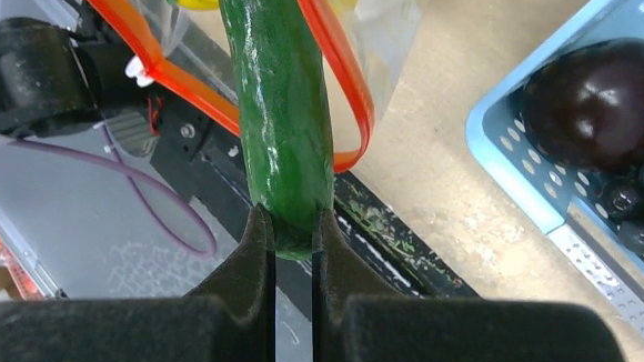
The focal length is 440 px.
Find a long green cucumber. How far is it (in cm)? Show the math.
Pixel: (275, 63)
Opposite edges: (235, 81), (322, 65)
Span in the image = sqrt((322 - 235)^2 + (81 - 65)^2) = 88 px
Real span: about 2.6 cm
Distance = focal length * real span / span in the image = 440 * 2.6 / 88 = 13.0 cm
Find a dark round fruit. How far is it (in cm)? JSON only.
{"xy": [592, 109], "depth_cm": 19.1}
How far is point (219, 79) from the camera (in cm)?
39.0
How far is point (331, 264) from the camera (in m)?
0.09
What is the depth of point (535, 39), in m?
0.25
